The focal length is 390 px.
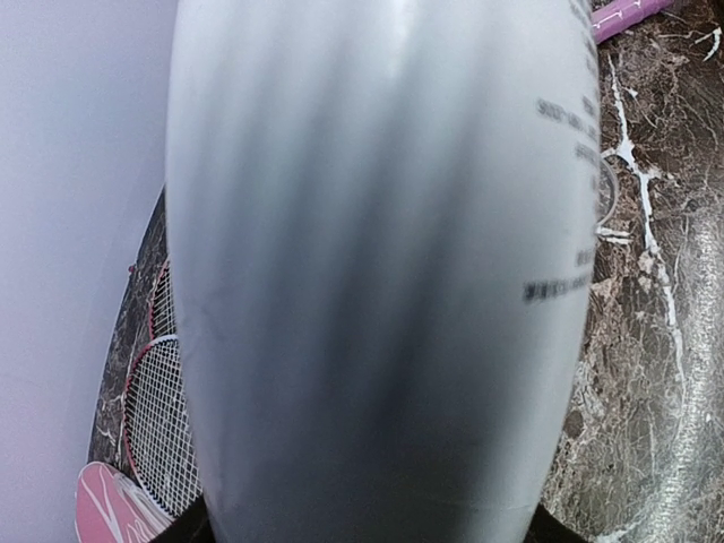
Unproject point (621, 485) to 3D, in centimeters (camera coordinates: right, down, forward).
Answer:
(15.5, 12.2, 16.2)

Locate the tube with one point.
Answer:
[373,284]

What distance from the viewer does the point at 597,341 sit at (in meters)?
0.198

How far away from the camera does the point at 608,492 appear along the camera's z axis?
165mm

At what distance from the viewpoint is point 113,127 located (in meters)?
0.488

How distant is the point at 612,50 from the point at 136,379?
62.0 cm

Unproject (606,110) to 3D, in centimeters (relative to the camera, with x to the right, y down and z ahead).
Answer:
(19.1, -12.2, 23.0)

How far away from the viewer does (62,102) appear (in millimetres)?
413

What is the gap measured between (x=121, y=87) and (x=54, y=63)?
12.0cm

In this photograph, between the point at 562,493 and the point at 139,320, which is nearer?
the point at 562,493

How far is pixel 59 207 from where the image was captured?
440mm

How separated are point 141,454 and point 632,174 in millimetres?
555

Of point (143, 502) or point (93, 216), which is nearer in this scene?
point (143, 502)

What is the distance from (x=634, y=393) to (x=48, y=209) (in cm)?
66.2

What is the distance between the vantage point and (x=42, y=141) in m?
0.402

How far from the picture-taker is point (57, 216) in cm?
43.8

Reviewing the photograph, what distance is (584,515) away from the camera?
0.548 ft

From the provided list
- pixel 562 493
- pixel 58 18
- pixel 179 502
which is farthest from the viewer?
pixel 58 18
